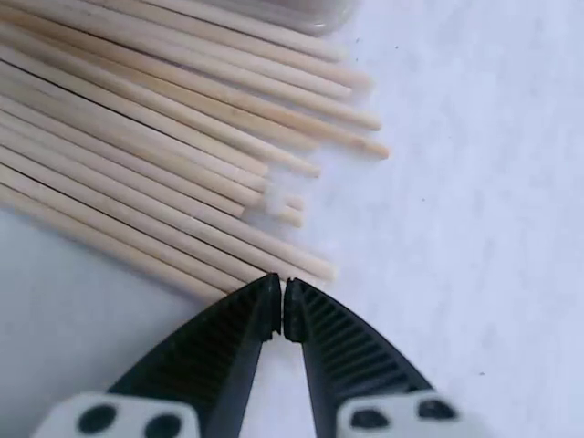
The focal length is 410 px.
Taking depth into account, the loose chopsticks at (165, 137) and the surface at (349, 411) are 112 millimetres apart.
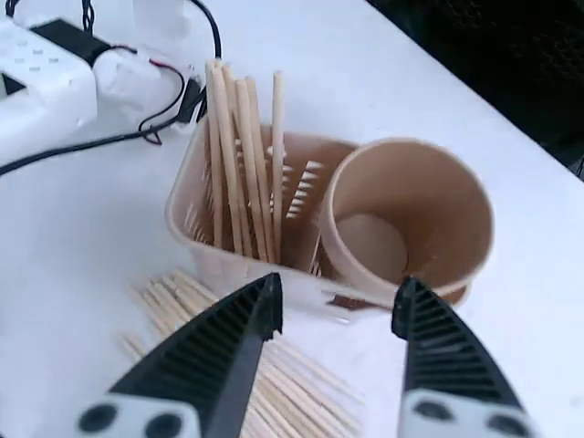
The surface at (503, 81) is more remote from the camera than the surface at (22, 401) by 306 millimetres.
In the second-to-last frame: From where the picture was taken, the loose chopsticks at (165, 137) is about 147 millimetres away.
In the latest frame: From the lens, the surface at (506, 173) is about 408 millimetres away.
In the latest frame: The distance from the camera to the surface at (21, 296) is 310 millimetres.
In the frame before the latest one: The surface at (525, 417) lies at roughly 144 millimetres from the camera.
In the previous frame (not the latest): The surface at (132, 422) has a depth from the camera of 71 millimetres.
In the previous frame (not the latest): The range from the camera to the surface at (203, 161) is 146 millimetres.
